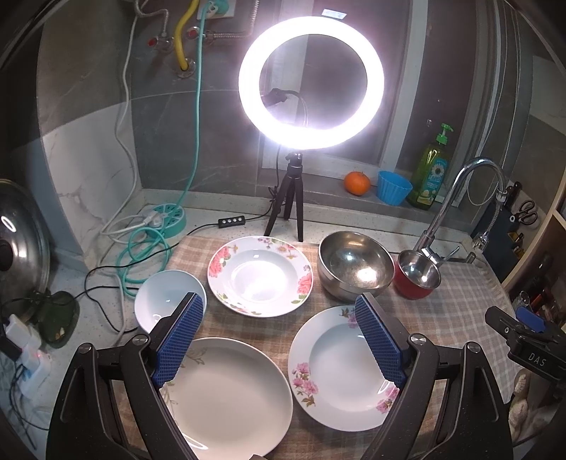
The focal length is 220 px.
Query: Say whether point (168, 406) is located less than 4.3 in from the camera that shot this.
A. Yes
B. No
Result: B. No
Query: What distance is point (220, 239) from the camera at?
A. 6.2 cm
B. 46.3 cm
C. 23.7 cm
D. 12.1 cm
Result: B. 46.3 cm
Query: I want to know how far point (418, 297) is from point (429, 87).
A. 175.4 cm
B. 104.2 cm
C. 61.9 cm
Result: C. 61.9 cm
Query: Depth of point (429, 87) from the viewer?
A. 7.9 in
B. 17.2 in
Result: B. 17.2 in
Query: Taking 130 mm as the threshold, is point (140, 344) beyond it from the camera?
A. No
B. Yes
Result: A. No
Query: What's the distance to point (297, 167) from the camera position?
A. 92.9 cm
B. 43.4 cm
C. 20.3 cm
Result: B. 43.4 cm
